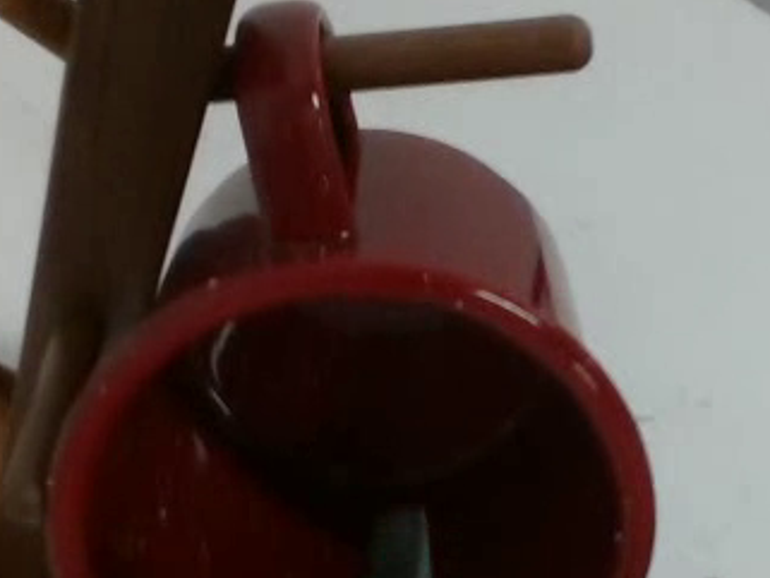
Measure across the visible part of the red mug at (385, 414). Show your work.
Real size ~ 8.8 cm
Opposite edges: (155, 313), (652, 531)
Size in the image = sqrt((652 - 155)**2 + (531 - 313)**2) = 543 px
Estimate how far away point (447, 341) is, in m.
0.30
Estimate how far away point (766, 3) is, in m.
1.15
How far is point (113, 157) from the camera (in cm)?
26.2
